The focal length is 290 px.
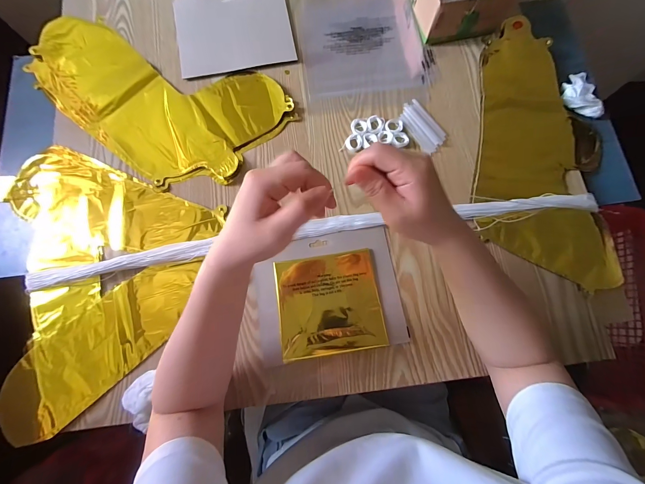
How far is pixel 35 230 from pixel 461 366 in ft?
2.12

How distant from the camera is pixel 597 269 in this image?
411 mm

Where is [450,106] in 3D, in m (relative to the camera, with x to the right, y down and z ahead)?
(0.209, -0.221, 0.475)

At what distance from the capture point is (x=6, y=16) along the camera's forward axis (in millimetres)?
712

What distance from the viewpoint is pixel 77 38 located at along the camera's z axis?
50.2 centimetres

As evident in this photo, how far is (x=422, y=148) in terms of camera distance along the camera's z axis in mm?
454

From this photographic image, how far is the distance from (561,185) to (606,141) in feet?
0.46

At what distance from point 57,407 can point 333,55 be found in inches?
25.95

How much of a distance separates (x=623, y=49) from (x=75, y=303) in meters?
1.72

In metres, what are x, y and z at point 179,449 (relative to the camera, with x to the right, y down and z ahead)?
(-0.128, 0.186, 0.261)

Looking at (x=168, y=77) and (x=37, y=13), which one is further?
(x=37, y=13)

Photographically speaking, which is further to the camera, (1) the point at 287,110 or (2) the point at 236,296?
(1) the point at 287,110

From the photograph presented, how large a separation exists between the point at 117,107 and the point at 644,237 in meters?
1.18

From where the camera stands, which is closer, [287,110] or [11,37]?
[287,110]

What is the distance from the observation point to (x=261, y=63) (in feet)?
1.64

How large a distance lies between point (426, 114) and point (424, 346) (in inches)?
13.93

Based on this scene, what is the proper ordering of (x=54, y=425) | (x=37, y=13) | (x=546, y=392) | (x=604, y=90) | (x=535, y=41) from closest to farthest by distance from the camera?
(x=546, y=392) → (x=54, y=425) → (x=535, y=41) → (x=37, y=13) → (x=604, y=90)

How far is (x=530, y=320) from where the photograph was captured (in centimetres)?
30.5

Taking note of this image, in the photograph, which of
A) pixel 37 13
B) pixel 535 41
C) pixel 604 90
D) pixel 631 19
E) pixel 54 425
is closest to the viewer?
pixel 54 425

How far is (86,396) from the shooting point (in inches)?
14.87

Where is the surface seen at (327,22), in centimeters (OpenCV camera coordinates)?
(1.0, -39.1, 51.8)

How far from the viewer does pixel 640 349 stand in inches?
26.37

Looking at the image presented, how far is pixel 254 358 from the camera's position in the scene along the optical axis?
386 millimetres
